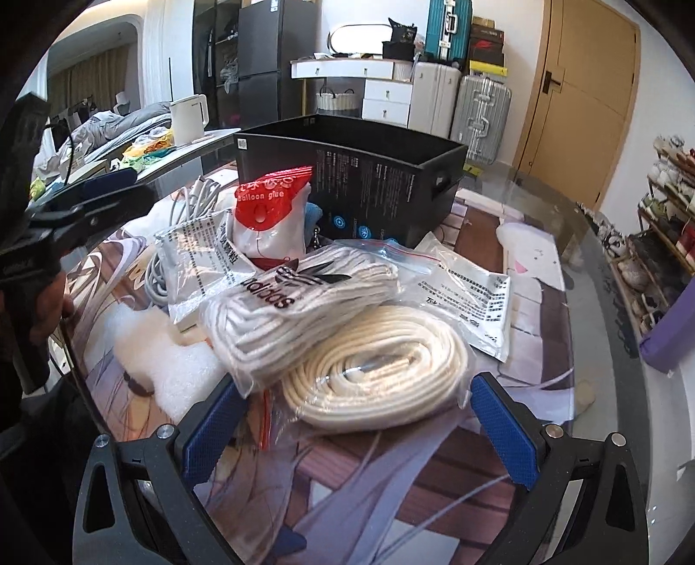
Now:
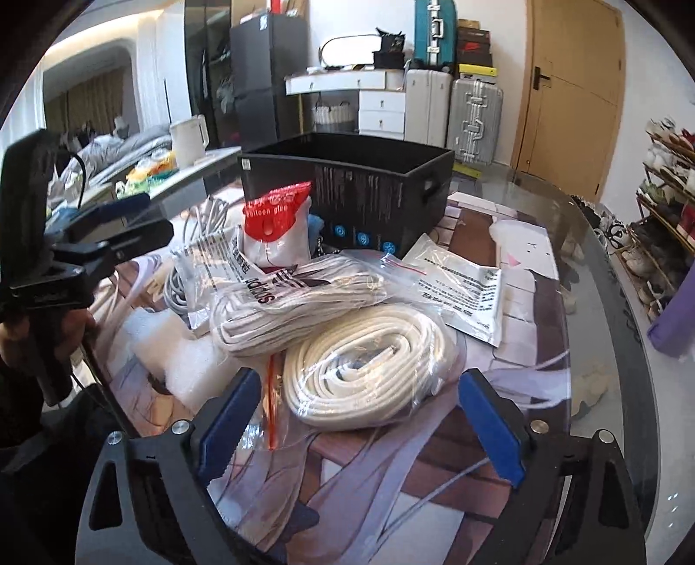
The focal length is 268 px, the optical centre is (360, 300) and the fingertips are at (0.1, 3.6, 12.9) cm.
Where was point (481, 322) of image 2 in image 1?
[489, 334]
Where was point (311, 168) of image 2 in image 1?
[313, 152]
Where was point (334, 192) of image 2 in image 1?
[336, 180]
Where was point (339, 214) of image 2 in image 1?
[340, 203]
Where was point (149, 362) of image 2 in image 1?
[128, 358]
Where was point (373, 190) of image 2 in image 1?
[381, 180]
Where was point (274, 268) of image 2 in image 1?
[265, 260]
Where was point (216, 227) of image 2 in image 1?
[205, 211]
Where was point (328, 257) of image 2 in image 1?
[327, 249]
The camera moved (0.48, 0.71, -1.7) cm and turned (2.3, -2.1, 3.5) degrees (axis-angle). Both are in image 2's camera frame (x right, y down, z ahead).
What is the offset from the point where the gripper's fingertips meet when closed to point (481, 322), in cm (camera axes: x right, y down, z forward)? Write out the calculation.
In image 1: (489, 334)
Lens distortion: too large to triangulate
Estimated depth ~ 15.3 cm
Right of the camera ~ 7.5 cm
Down from the camera ~ 1.3 cm
From the fingertips = (right, down, depth) - fingertips = (7.5, 1.3, 15.3) - (0.1, 3.6, 12.9) = (7.4, -2.3, 2.4) cm
Would closing now pinch that exact spot? no
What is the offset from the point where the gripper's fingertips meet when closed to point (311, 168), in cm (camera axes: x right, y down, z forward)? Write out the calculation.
In image 1: (313, 152)
Lens distortion: too large to triangulate
Estimated depth ~ 17.9 cm
Right of the camera ~ -3.7 cm
Down from the camera ~ -9.8 cm
From the fingertips = (right, down, depth) - fingertips = (-3.7, -9.8, 17.9) - (0.1, 3.6, 12.9) = (-3.8, -13.4, 5.0) cm
Would closing now pinch that exact spot? no
